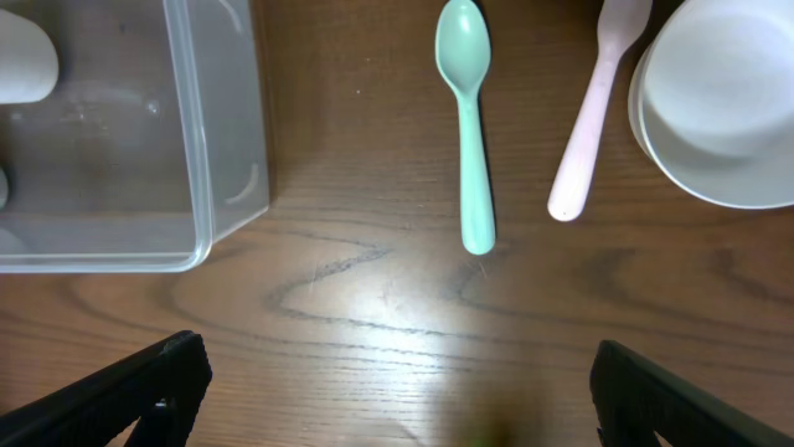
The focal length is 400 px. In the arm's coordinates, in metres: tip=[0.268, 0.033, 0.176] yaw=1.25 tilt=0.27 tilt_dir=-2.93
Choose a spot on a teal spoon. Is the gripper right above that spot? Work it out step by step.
Teal spoon: pixel (462, 35)
Going straight down, the gripper lands at: (432, 219)
Gap right in the image: about 0.015 m
Gap up in the image: about 0.114 m
Image right, in the arm's axes = (cos(yaw), sin(yaw)) = (cos(1.25), sin(1.25)) = (0.315, 0.949)
Image up, in the arm's axes = (-sin(yaw), cos(yaw)) = (-0.949, 0.315)
Move = gap right * image right + gap up * image up = 0.015 * (0.315, 0.949) + 0.114 * (-0.949, 0.315) = (-0.103, 0.050) m
Target = tip + move = (0.268, 0.033) + (-0.103, 0.050) = (0.165, 0.083) m
Length of the move = sqrt((-0.103)^2 + 0.050^2) = 0.114 m
Lined up (within 0.02 m)? 0.114 >= 0.02, so no
